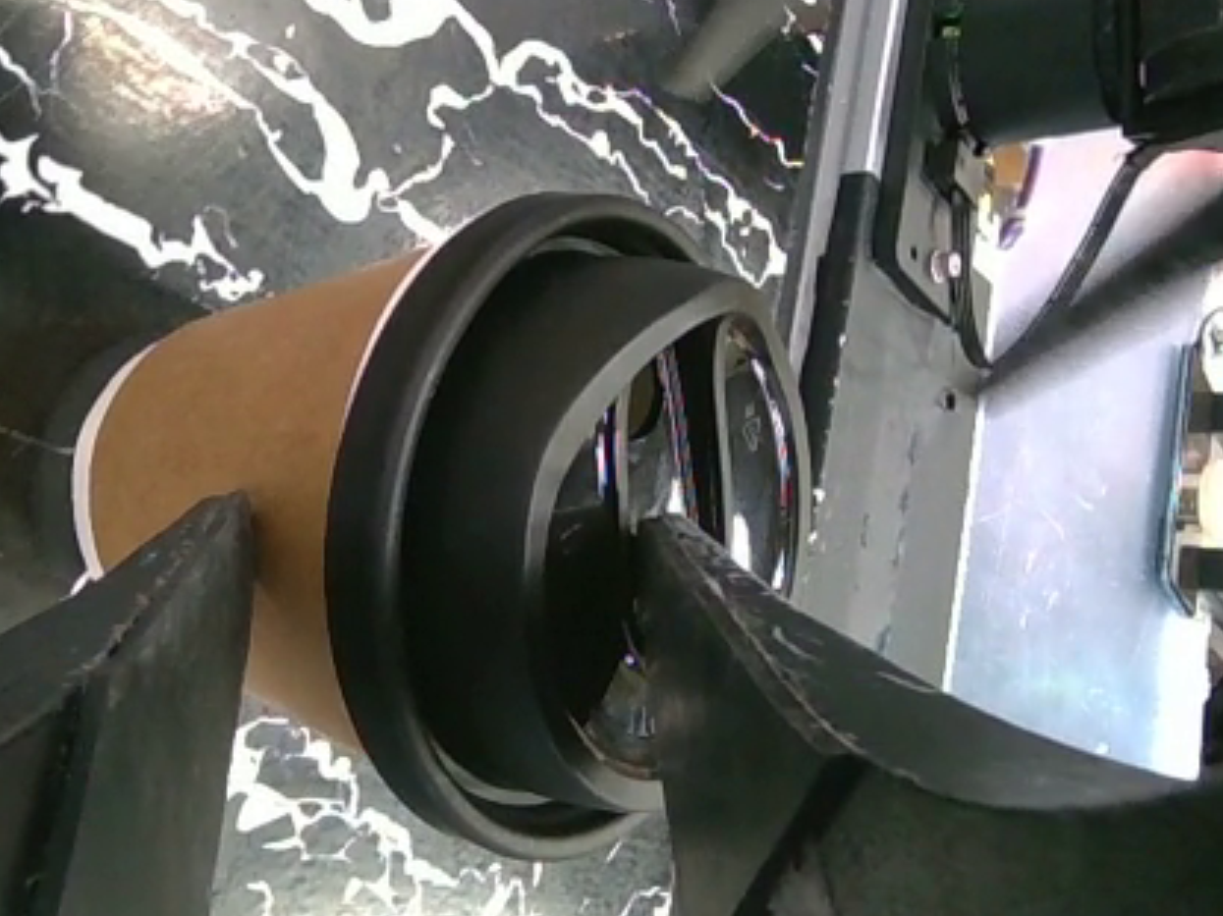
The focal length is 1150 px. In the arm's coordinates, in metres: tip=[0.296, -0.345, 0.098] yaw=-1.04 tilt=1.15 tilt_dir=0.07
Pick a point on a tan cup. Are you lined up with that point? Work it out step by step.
Tan cup: at (237, 404)
Spot straight below the gripper: (452, 536)
Gap right in the picture ≈ -0.015 m
Gap up in the picture ≈ 0.018 m
Picture right, in the arm's axes = (cos(yaw), sin(yaw)) = (cos(-1.04), sin(-1.04)) = (0.506, -0.862)
Picture up, in the arm's axes = (-sin(yaw), cos(yaw)) = (0.862, 0.506)
Move = gap right × picture right + gap up × picture up = -0.015 × (0.506, -0.862) + 0.018 × (0.862, 0.506) = (0.008, 0.022) m
New position = tip + move = (0.296, -0.345) + (0.008, 0.022) = (0.304, -0.323) m
Length of the move = √(0.008² + 0.022²) = 0.023 m
Lined up (within 0.02 m)? 0.023 ≥ 0.02, so no
